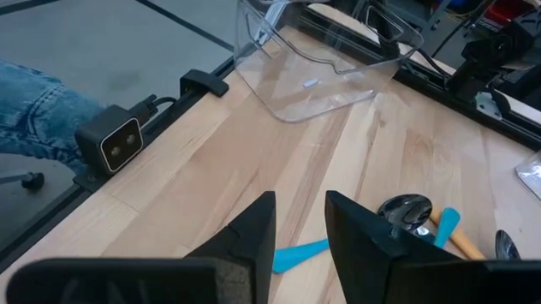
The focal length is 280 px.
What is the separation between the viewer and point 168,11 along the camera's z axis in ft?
6.850

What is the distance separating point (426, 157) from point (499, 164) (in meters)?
0.151

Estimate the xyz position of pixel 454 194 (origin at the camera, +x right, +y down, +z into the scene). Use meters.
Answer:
(0.252, 0.059, 0.371)

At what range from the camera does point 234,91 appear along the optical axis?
0.386m

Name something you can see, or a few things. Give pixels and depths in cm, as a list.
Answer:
- blue handle (302, 253): 26.1 cm

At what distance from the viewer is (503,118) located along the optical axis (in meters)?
0.515

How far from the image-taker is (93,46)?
1.643 m

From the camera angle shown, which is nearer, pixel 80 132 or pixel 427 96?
pixel 80 132

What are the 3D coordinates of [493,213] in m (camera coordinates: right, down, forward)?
(0.305, 0.084, 0.369)

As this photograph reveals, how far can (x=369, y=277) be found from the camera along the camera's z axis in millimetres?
67

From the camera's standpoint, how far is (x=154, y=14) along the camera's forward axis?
2.019 meters

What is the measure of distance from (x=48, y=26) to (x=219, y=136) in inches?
78.36

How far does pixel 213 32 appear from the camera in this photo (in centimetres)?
206.8

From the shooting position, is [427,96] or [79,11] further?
[79,11]

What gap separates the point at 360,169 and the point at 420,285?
0.319 metres

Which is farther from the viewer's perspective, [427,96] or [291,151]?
[427,96]

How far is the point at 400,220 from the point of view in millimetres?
301

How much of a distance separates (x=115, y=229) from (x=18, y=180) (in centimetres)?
106.6
